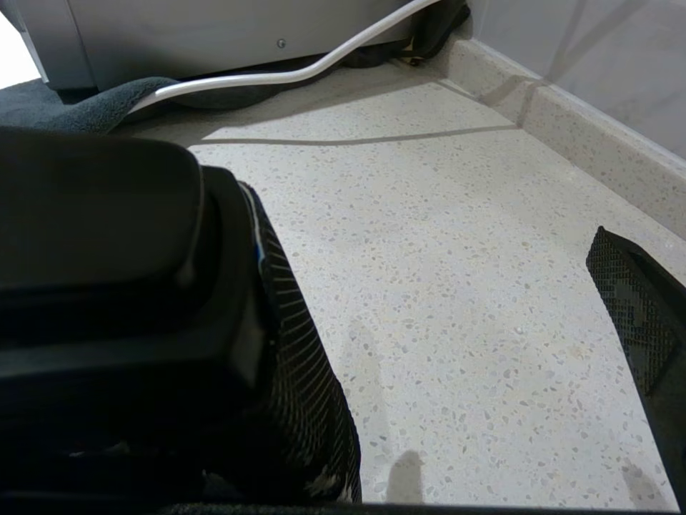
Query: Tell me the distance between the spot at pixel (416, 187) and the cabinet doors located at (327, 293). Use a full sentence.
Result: I can't find the cabinet doors in this picture.
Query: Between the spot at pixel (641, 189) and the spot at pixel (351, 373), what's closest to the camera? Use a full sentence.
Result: In the comparison between the spot at pixel (641, 189) and the spot at pixel (351, 373), the closer to the camera is the spot at pixel (351, 373).
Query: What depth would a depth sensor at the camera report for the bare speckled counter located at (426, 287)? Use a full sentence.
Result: The bare speckled counter located at (426, 287) is at a depth of 11.4 in.
